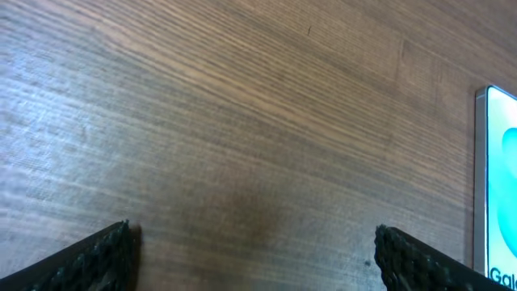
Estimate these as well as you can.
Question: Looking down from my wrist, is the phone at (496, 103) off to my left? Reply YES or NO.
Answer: NO

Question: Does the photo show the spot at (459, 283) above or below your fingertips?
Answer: below

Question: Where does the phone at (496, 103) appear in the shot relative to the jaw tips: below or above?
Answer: above

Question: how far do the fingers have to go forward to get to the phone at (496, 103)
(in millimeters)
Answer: 117

